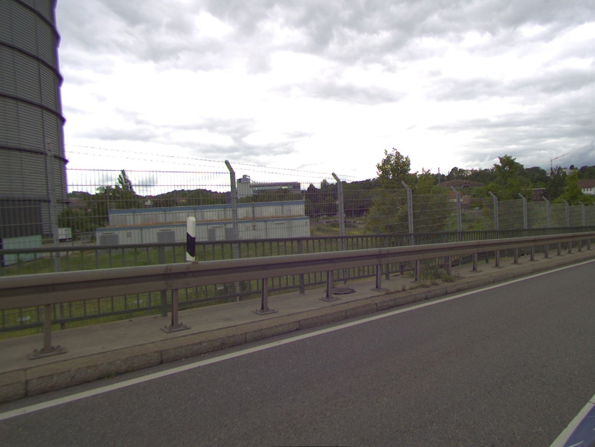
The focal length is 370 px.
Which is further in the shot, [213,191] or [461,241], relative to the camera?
[461,241]

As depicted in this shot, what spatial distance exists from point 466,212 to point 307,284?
14054mm

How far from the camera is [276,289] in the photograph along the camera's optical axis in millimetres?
23117

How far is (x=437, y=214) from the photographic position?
11251 millimetres

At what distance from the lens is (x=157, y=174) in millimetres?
5572

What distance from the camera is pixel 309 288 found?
918 inches

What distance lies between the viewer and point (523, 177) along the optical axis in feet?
56.0

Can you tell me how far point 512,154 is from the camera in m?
16.6

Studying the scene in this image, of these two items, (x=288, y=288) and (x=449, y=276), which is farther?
(x=288, y=288)

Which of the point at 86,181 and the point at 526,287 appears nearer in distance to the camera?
the point at 86,181

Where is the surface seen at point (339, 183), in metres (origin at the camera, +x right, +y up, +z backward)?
(0.89, 0.80, -7.76)

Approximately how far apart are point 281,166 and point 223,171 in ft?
4.35

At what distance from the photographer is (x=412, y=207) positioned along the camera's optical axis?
1118 cm

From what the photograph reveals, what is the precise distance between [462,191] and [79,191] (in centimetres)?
983

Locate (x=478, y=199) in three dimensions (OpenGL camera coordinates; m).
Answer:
(5.74, 0.75, -11.49)

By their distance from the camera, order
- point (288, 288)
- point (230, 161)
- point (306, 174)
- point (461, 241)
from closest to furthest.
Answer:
point (230, 161) → point (306, 174) → point (461, 241) → point (288, 288)

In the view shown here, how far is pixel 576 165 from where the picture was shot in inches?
840

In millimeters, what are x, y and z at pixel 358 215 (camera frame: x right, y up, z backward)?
(1351, 166, -8071)

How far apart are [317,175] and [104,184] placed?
3875 mm

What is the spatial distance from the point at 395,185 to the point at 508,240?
3674 millimetres

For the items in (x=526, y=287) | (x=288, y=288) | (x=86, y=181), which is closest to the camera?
(x=86, y=181)

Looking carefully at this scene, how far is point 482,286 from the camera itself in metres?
8.20

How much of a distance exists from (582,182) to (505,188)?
7647 millimetres
